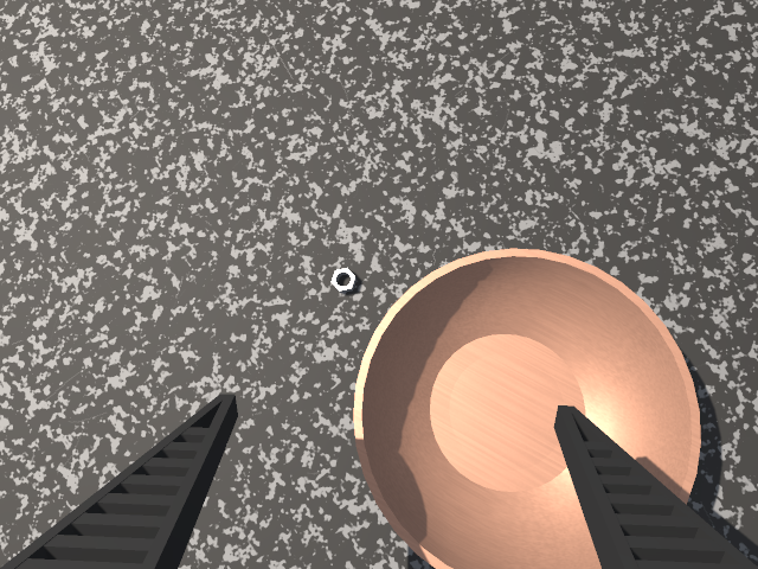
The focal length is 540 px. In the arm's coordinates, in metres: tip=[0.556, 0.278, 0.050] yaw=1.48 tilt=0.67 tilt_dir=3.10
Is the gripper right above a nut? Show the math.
Nut: pixel (339, 274)
Going straight down, the gripper lands at: (401, 405)
Gap right in the image ≈ -0.029 m
Gap up in the image ≈ 0.056 m
Image right, in the arm's axes = (cos(yaw), sin(yaw)) = (cos(1.48), sin(1.48)) = (0.091, 0.996)
Image up, in the arm's axes = (-sin(yaw), cos(yaw)) = (-0.996, 0.091)
Move = gap right × image right + gap up × image up = -0.029 × (0.091, 0.996) + 0.056 × (-0.996, 0.091) = (-0.058, -0.024) m
Goal = tip + move = (0.556, 0.278) + (-0.058, -0.024) = (0.498, 0.254) m
Length of the move = √((-0.058)² + (-0.024)²) = 0.063 m
Lined up (within 0.02 m)? 0.063 ≥ 0.02, so no
